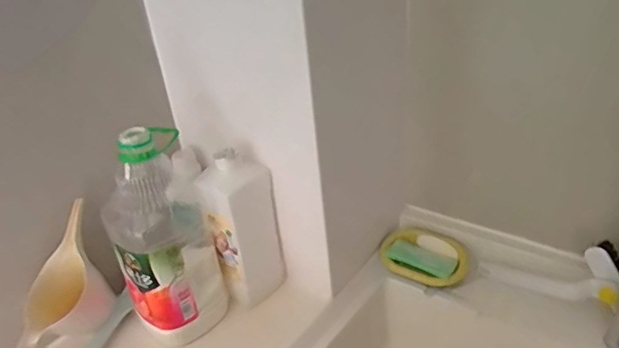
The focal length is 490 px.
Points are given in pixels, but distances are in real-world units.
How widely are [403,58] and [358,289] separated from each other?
1.110 ft

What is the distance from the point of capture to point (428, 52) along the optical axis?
2.315 feet

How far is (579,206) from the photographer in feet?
2.141

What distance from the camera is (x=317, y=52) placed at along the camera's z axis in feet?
1.808

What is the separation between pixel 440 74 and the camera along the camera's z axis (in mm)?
721

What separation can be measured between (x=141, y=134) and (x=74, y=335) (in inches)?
12.61

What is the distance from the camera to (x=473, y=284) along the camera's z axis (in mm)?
712

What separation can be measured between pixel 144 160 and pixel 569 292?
56.6cm

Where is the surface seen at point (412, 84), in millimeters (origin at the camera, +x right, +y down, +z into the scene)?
(146, -126, 701)

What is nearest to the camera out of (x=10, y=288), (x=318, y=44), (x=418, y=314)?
(x=318, y=44)

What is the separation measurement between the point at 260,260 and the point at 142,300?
6.56 inches

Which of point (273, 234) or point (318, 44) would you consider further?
point (273, 234)

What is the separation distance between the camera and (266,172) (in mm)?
653

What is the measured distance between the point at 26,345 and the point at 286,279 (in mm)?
341

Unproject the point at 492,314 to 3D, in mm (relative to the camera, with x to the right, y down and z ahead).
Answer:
(255, 196, 686)

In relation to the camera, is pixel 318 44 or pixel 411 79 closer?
pixel 318 44

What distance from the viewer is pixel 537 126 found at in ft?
2.189

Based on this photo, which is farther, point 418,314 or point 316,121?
point 418,314

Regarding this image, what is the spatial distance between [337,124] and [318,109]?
46 mm

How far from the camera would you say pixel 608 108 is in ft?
1.924

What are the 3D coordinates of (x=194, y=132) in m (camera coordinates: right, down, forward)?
(-0.172, -0.061, 0.738)

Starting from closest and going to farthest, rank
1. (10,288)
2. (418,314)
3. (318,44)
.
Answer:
(318,44) < (10,288) < (418,314)

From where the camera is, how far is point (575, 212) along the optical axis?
657mm
